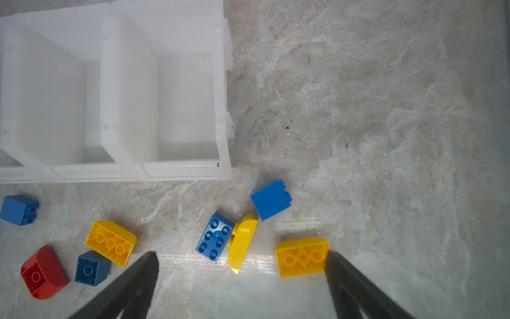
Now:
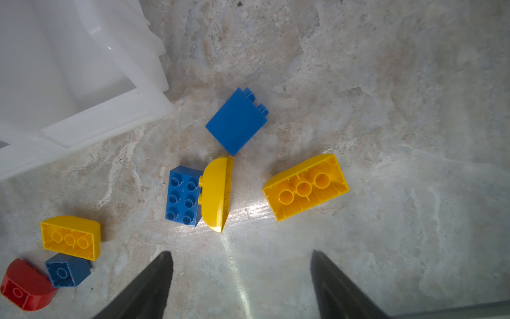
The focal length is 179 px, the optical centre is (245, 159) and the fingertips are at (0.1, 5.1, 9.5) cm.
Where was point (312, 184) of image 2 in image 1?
[309, 257]
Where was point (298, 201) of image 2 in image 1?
[297, 267]
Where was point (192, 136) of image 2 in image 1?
[232, 194]
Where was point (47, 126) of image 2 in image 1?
[147, 162]
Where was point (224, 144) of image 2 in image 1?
[259, 212]
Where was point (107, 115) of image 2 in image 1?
[190, 169]
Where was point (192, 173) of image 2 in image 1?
[226, 222]
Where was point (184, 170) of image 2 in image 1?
[219, 216]
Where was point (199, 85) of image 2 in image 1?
[247, 163]
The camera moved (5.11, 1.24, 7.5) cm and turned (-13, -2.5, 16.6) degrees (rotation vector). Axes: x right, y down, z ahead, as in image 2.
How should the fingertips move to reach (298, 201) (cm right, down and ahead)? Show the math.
In image 1: (297, 267)
Lens distortion: small
Corrected for the turn = (297, 267) rotated by (13, 2.5, -16.6) degrees = (321, 201)
Parallax in x = 321 - 298 = 23 px
Pixels from centre = 321 - 245 = 76 px
Depth = (focal length * move right - pixels from centre * move ahead) / parallax = (179 * 5.11 - 76 * 7.5) / 23 = (914.69 - 570) / 23 = 344.69 / 23 = 15.0 cm
Right of the camera: about 4.5 cm
Down from the camera: about 3.3 cm
From the fingertips = (right, down, depth) - fingertips = (4.5, 3.3, 15.0) - (0.1, 5.1, 9.5) = (4.4, -1.8, 5.5) cm
If I closed now, would that point be between the fingertips? no
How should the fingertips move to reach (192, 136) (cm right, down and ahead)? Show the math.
In image 1: (232, 194)
Lens distortion: small
Corrected for the turn = (232, 194) rotated by (13, 2.5, -16.6) degrees = (244, 155)
Parallax in x = 244 - 192 = 52 px
Pixels from centre = 244 - 245 = -1 px
Depth = (focal length * move right - pixels from centre * move ahead) / parallax = (179 * 5.11 - (-1) * 7.5) / 52 = (914.69 - (-7.5)) / 52 = 922.19 / 52 = 17.7 cm
Right of the camera: about -5.2 cm
Down from the camera: about -2.1 cm
From the fingertips = (right, down, depth) - fingertips = (-5.2, -2.1, 17.7) - (0.1, 5.1, 9.5) = (-5.3, -7.2, 8.2) cm
If I closed now, would that point be between the fingertips? no
